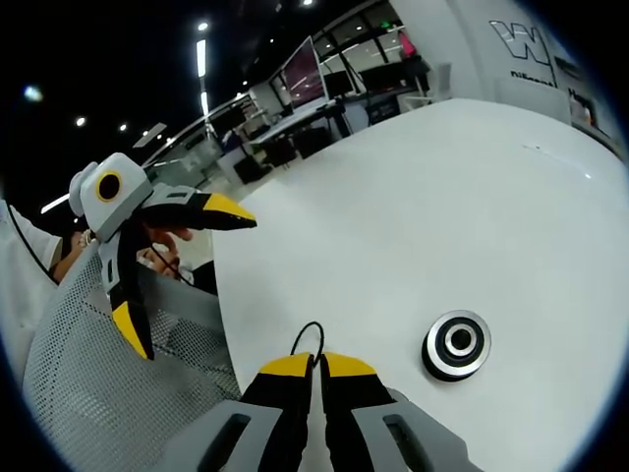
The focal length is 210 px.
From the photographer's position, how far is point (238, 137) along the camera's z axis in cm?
312.2

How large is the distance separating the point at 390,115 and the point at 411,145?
1908 millimetres

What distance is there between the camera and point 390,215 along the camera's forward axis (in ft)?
0.71

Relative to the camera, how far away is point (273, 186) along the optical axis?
0.45m

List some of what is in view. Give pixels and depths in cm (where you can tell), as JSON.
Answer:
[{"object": "white table", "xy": [413, 177], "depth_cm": 25.5}, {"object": "thin black rubber ring", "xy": [307, 333]}]

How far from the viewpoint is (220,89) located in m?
3.36

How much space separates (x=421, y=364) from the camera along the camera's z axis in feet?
0.34

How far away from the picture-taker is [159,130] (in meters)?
3.03

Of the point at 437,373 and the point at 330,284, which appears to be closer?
the point at 437,373

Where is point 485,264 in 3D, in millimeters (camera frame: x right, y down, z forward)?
(137, 11, 129)

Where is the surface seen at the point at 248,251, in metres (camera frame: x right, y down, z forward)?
(-0.098, 0.001, 0.286)

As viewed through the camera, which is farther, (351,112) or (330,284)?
(351,112)

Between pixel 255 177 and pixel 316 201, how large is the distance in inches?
139.08

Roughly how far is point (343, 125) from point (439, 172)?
540 mm

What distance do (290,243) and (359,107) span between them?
78.40 inches

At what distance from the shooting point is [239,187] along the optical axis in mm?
3438

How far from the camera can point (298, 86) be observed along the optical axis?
1.930 ft

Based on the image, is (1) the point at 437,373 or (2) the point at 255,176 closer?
(1) the point at 437,373
